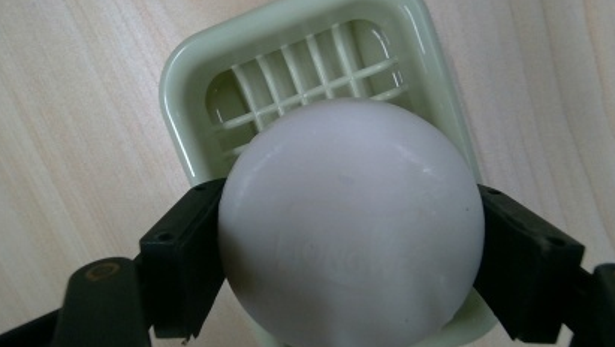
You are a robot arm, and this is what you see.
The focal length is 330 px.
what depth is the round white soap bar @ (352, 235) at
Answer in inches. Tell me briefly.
The distance from the camera to the round white soap bar @ (352, 235) is 3in.
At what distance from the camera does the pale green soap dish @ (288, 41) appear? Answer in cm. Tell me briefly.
From the lens, the pale green soap dish @ (288, 41) is about 10cm away.
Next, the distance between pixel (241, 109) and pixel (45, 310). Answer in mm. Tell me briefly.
The straight-line distance between pixel (241, 109) and pixel (45, 310) is 134mm.
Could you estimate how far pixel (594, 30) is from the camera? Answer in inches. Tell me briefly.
The range from the camera to pixel (594, 30) is 5in.
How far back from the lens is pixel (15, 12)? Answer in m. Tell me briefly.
Pixel (15, 12) sits 0.13m from the camera.
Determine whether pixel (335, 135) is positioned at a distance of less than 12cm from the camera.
yes
